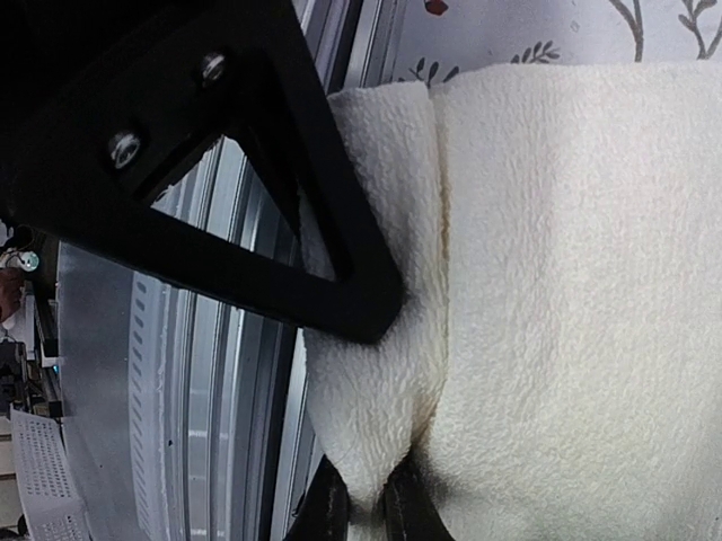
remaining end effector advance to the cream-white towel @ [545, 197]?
0.009 m
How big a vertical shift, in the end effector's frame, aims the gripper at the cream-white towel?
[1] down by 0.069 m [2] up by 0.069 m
2
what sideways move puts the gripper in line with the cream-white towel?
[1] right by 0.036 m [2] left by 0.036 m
1
